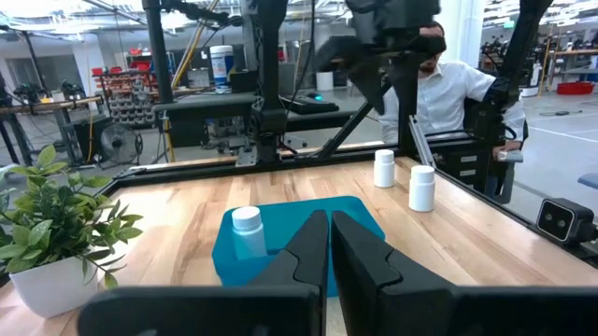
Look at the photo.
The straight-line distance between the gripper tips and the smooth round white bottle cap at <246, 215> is 29.3 centimetres.
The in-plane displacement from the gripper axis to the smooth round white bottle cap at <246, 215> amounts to 8.2 centimetres to the left and 13.1 centimetres down.
